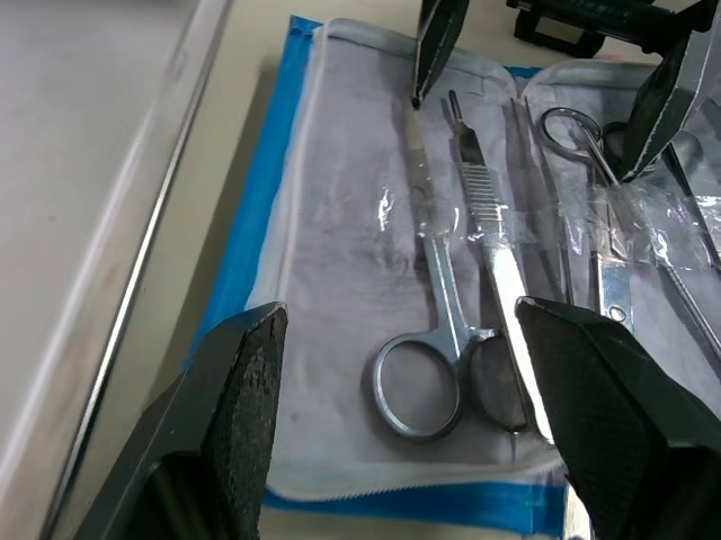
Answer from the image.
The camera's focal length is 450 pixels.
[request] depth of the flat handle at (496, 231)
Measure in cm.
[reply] Approx. 13.6 cm.
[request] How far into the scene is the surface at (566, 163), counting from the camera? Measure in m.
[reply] Approx. 0.154 m.
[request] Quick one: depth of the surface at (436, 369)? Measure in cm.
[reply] Approx. 11.4 cm.
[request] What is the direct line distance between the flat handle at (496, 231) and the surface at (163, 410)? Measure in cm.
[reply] Approx. 10.6 cm.
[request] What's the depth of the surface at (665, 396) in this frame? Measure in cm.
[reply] Approx. 6.1 cm.
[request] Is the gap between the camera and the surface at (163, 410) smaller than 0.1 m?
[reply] Yes.
